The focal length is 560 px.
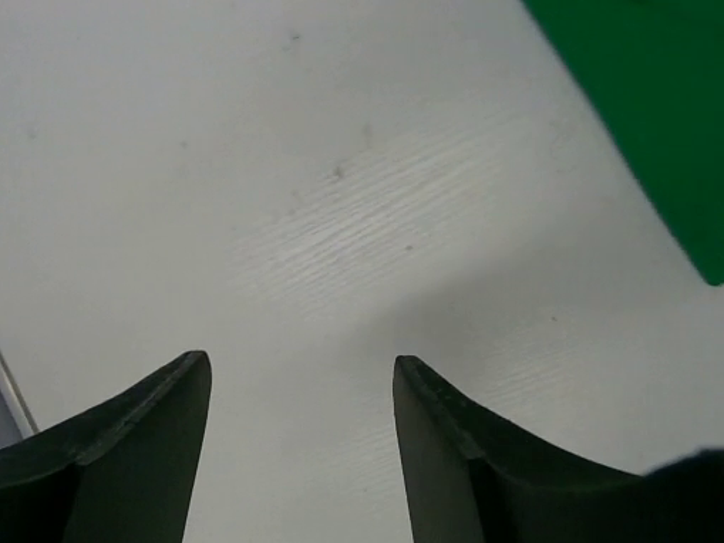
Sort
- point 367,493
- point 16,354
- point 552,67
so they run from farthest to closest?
point 16,354 → point 367,493 → point 552,67

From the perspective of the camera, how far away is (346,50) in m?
0.336

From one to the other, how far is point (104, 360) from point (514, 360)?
26.9 cm

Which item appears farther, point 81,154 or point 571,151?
point 81,154

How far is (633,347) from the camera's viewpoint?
0.324 m

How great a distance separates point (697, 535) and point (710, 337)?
0.327 metres

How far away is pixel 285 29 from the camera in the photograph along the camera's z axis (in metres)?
0.340

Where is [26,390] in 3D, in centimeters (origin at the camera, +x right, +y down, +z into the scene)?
(-24.2, 8.5, 37.7)

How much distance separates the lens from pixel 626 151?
31.7 cm

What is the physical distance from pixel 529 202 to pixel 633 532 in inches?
11.67

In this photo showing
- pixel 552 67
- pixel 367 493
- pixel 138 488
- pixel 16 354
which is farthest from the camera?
pixel 16 354

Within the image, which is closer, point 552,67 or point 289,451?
point 552,67

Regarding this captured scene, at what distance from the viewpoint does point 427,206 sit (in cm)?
33.5

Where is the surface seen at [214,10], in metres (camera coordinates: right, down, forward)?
(-0.092, -0.162, 0.345)

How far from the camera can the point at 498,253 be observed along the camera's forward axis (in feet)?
1.087

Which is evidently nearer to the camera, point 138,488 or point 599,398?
point 138,488

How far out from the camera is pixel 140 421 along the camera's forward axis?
92mm

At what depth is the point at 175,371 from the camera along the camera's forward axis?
12.4 cm

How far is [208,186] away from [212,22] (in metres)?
0.101

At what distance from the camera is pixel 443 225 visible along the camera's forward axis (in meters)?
0.334

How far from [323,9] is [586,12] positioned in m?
0.147

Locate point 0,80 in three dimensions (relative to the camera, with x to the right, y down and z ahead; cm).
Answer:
(-24.8, -13.1, 36.8)

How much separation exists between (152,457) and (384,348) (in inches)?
9.85
